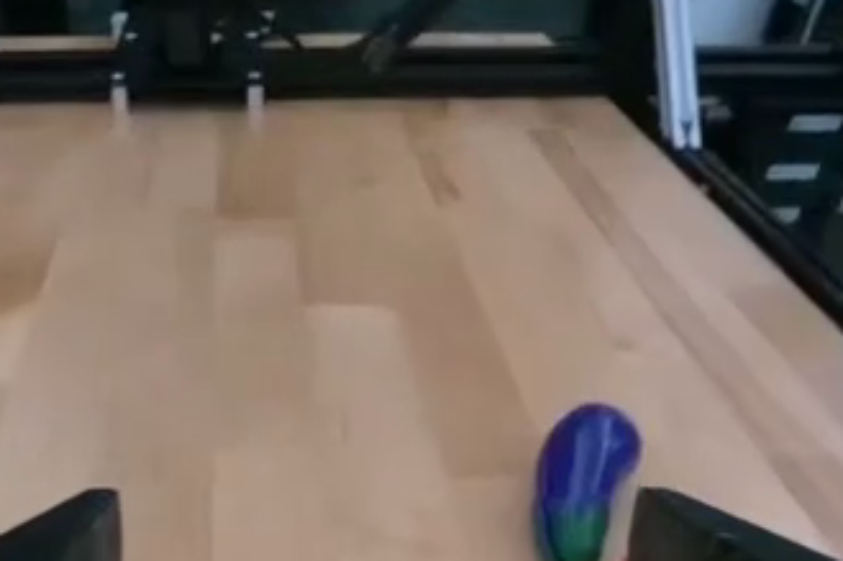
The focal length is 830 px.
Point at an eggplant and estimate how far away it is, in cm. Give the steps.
Position in the image: (590, 447)
Edges: (538, 471), (614, 502)
Apparent size = √((614 − 538)² + (502 − 471)²) = 82 px
Physical size ≈ 2.9 cm
Depth = focal length × physical size / apparent size = 830 × 2.9 / 82 = 29.4 cm
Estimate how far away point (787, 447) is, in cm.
35.9
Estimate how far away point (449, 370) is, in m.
0.40
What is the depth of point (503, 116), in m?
0.66
